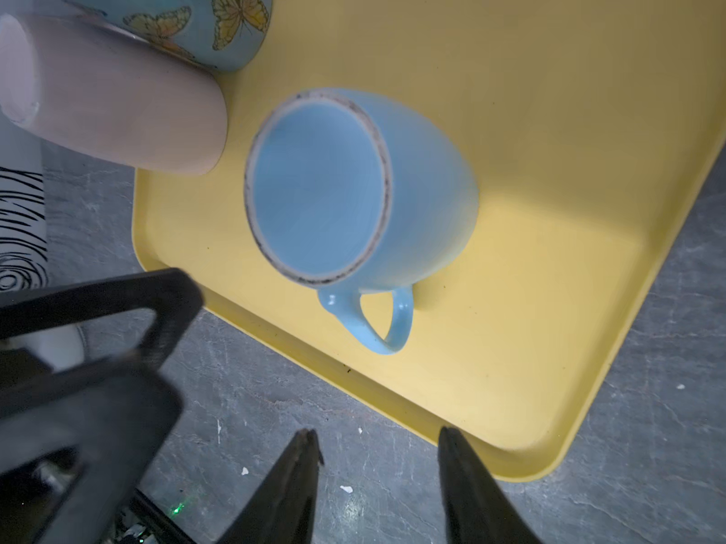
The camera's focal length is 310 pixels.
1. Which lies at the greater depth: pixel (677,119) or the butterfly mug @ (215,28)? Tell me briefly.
The butterfly mug @ (215,28) is further away.
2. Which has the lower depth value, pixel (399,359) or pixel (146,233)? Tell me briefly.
That would be pixel (399,359).
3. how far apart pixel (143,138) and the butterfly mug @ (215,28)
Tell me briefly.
Estimated: 8.0 cm.
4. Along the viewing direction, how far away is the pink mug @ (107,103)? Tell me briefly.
Looks like 18.4 cm.
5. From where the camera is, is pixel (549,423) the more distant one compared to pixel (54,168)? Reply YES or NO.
NO.
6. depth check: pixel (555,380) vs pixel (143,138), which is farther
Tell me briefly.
That's pixel (143,138).
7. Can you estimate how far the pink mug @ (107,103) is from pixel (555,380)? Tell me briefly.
Roughly 29.6 cm in a straight line.
